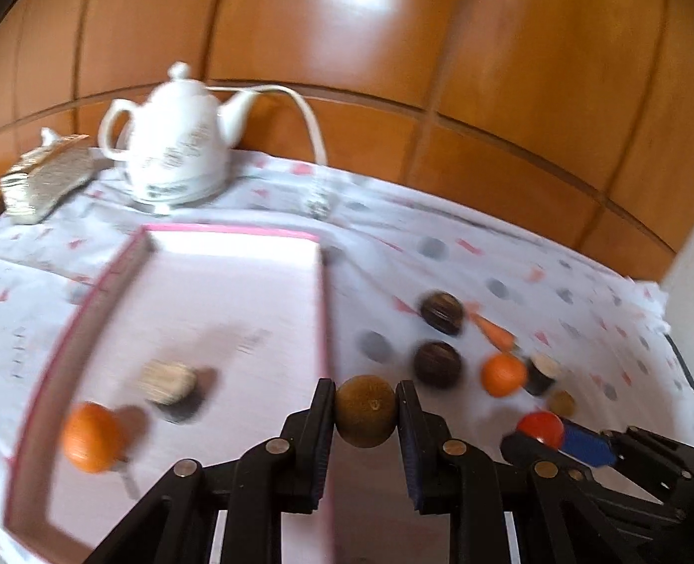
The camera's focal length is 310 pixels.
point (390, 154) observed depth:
18.3 inches
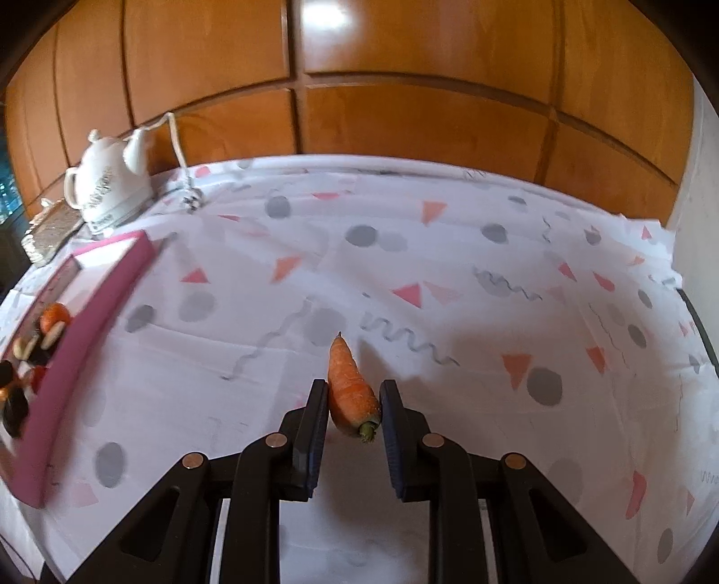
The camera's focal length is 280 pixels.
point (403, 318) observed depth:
7.4 inches
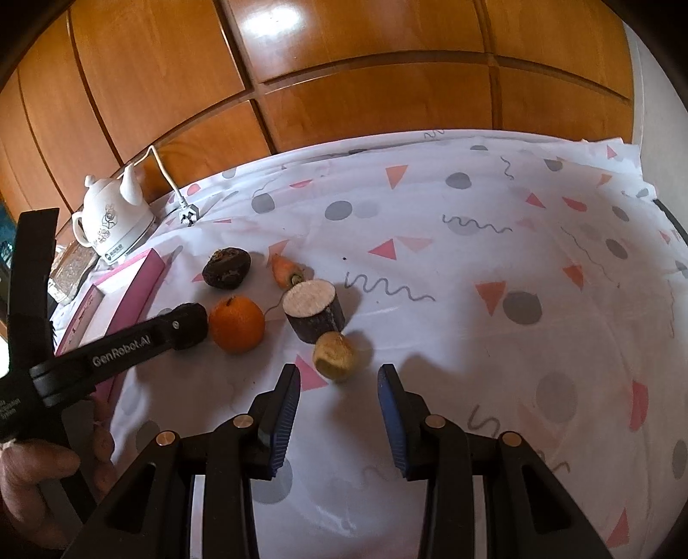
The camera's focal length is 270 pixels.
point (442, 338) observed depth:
5.9 inches
